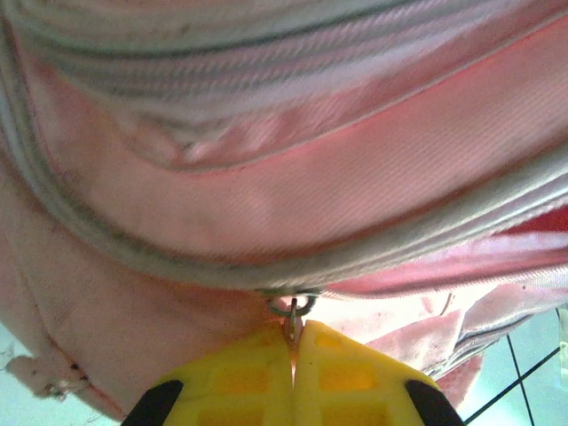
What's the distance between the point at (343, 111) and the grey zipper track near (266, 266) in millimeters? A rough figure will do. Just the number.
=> 38
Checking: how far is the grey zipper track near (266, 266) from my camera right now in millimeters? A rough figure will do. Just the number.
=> 79
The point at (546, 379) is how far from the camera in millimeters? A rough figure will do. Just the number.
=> 342
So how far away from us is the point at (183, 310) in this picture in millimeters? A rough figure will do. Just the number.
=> 96
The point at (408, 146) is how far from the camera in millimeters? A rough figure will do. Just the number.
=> 72
